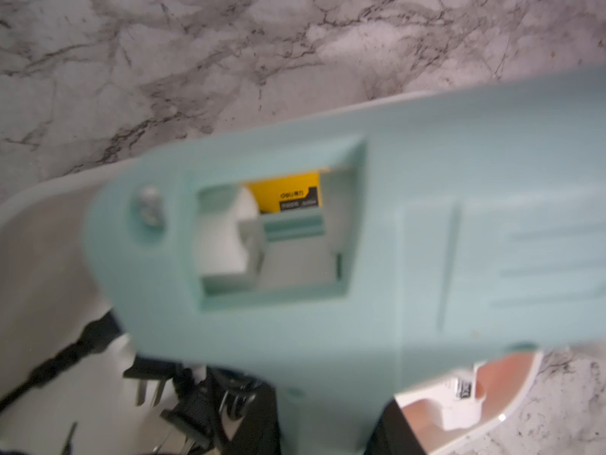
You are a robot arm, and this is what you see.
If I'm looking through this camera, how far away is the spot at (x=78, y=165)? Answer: 154 mm.
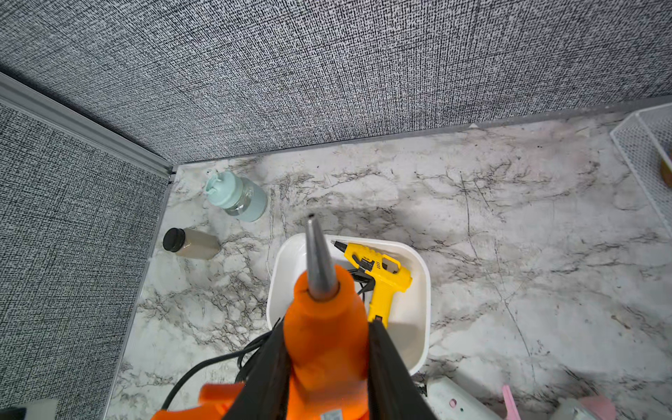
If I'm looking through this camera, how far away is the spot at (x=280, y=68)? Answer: 381 mm.
